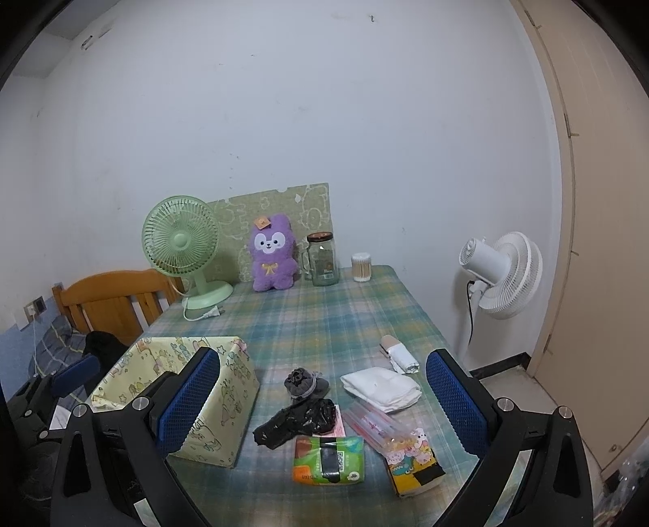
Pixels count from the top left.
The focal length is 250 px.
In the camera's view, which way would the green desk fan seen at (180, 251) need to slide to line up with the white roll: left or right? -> Right.
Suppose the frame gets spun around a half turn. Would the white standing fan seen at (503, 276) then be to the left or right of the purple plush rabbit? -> Left.
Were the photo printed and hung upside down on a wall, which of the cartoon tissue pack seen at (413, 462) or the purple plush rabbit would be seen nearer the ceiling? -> The cartoon tissue pack.
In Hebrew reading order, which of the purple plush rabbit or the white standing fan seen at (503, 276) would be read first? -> The white standing fan.
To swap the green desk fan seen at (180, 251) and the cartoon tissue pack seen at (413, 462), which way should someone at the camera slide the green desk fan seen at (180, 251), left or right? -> Right.
